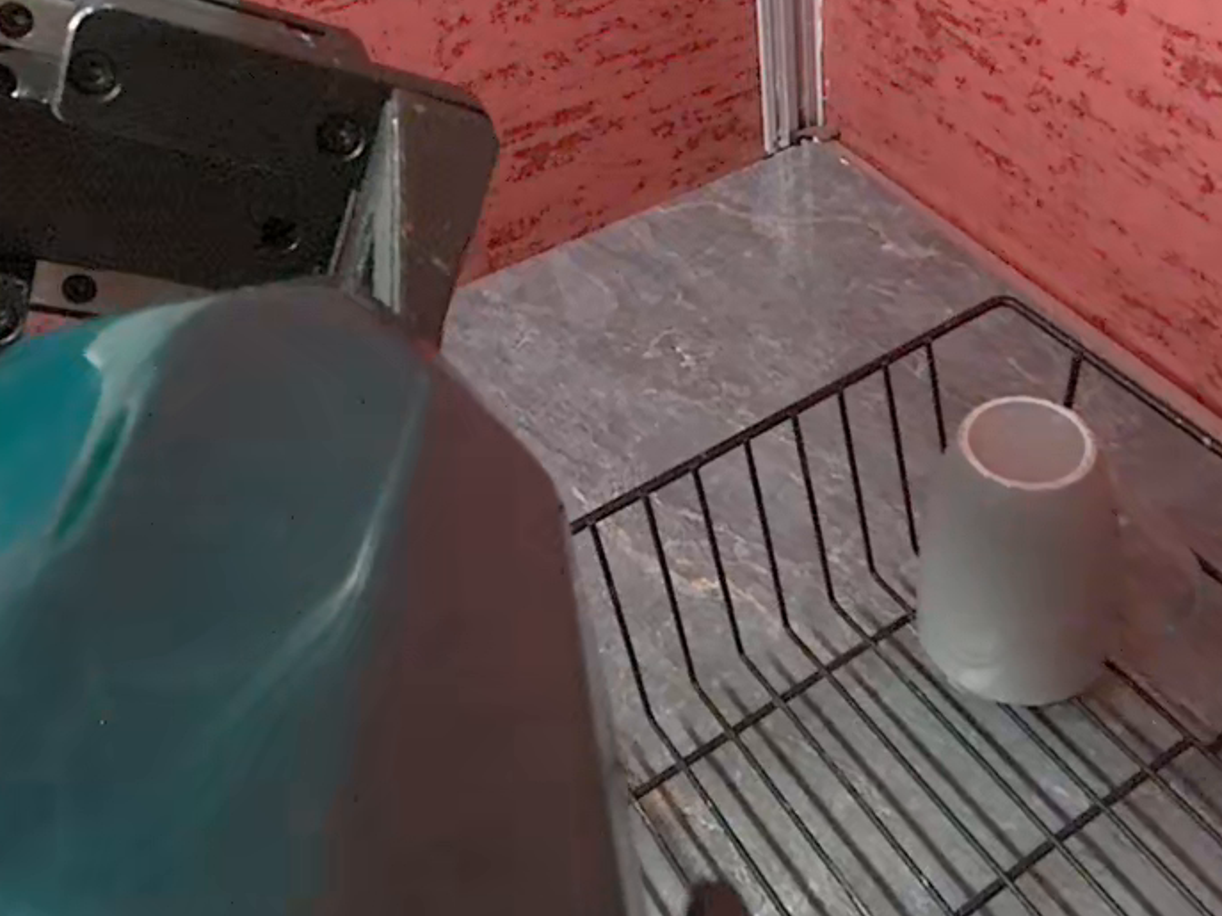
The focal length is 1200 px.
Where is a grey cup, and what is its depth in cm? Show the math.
Location: (1016, 548)
Edge pixels: (1021, 395), (1021, 707)
Size in the image = 707 − 395 = 312 px
True size ≈ 12.4 cm
Depth = focal length × true size / size in the image = 1200 × 12.4 / 312 = 47.7 cm
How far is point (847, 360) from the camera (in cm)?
72.3
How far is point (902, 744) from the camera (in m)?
0.526
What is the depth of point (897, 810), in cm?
50.3
